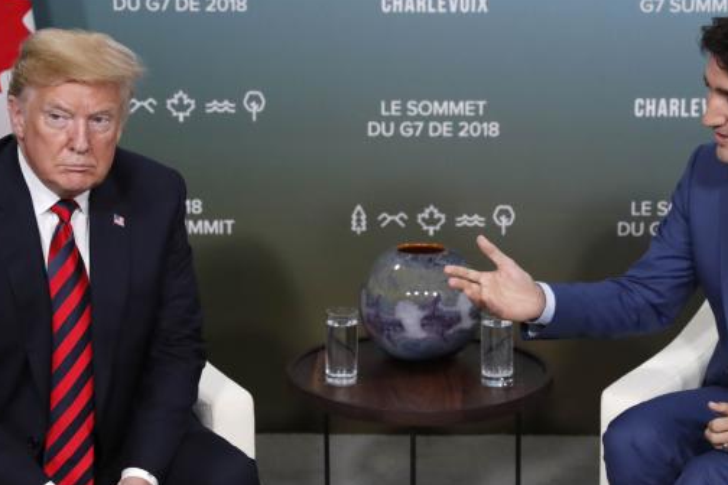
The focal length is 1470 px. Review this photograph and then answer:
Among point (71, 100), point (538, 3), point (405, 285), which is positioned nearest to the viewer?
point (71, 100)

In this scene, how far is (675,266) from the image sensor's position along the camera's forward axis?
2851mm

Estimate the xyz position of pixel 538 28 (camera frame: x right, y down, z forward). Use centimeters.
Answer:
(45, -56, 381)

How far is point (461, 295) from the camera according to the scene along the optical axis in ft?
9.76

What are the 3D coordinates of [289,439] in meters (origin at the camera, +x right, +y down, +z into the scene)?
(-0.21, 0.56, 4.13)

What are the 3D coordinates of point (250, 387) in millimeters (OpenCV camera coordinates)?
(-318, 407, 4121)

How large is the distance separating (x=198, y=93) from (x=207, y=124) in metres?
0.09

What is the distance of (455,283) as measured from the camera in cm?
268

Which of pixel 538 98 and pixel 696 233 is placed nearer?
pixel 696 233

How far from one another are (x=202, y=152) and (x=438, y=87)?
2.14 ft

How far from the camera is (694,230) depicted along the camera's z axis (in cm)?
279

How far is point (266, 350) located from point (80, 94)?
1.70m

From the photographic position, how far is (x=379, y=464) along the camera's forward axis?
3969mm

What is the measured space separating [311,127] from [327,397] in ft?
4.02

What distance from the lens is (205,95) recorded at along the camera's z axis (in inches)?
154

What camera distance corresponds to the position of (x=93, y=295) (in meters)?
2.58

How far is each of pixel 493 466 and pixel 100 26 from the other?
156 centimetres

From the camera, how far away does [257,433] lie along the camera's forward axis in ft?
13.7

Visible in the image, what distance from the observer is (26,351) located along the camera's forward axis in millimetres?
2536

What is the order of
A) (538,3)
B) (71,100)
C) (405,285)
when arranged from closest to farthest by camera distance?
1. (71,100)
2. (405,285)
3. (538,3)

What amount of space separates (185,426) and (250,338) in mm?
1414

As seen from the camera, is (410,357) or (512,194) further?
(512,194)

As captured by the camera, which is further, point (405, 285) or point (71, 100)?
point (405, 285)
